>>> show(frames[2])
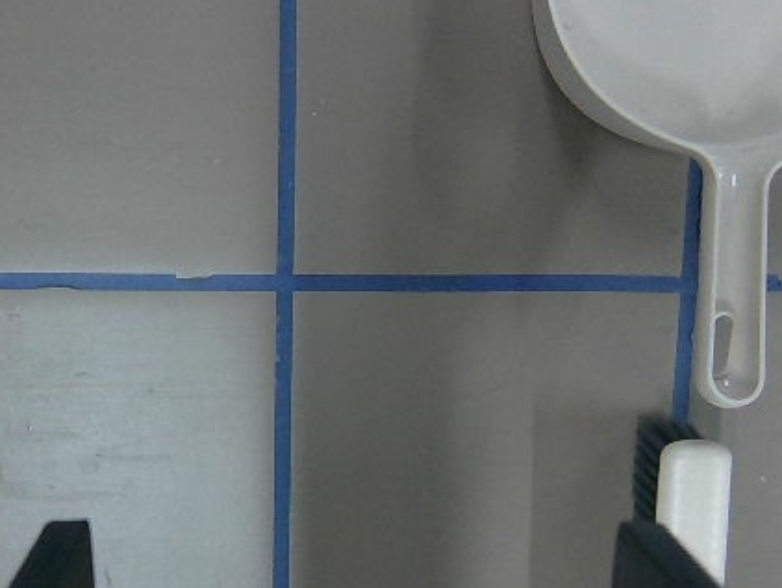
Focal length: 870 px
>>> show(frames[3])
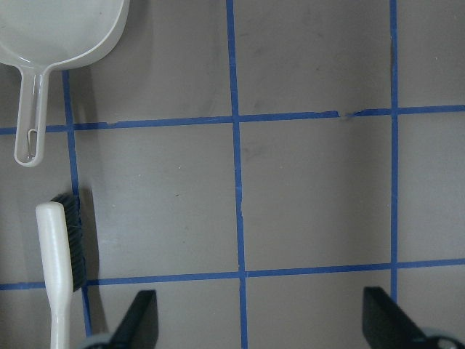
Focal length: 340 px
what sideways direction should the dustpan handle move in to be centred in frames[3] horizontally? Right
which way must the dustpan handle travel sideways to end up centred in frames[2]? Left
